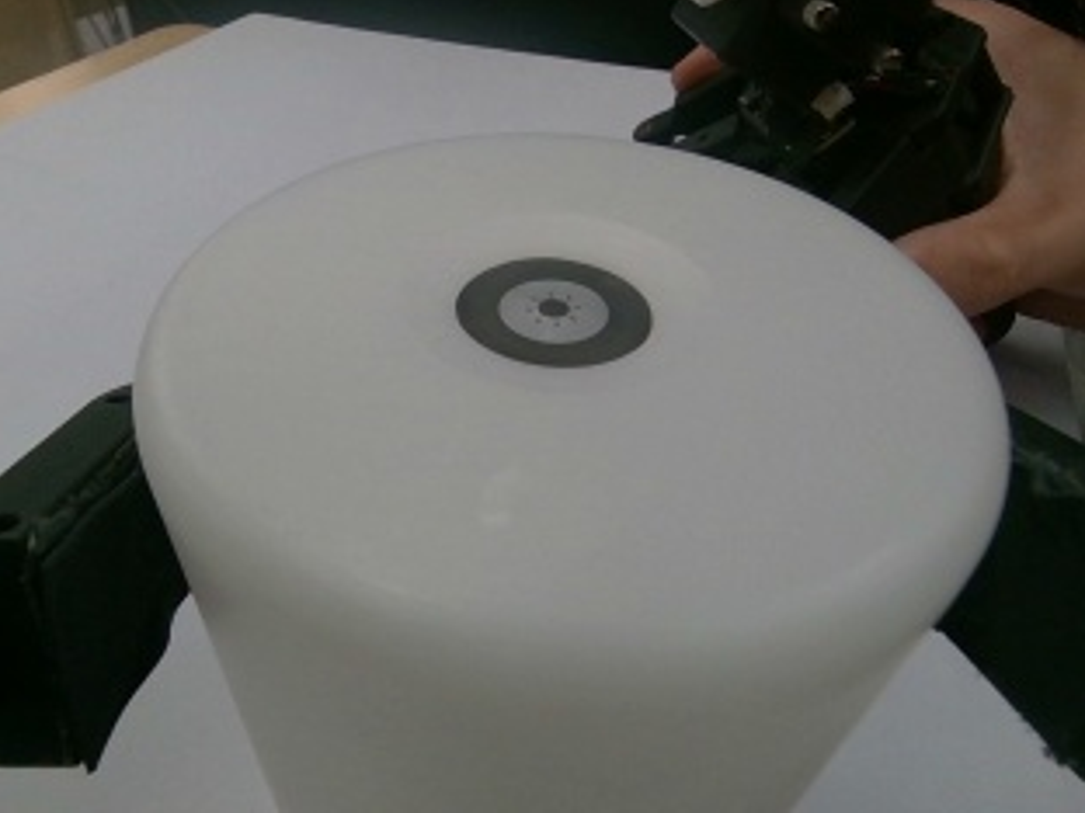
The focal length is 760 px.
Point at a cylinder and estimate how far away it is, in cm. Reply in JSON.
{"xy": [554, 502], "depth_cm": 5.4}
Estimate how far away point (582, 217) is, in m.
0.081
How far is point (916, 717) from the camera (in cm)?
17.1
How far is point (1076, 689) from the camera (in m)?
0.069
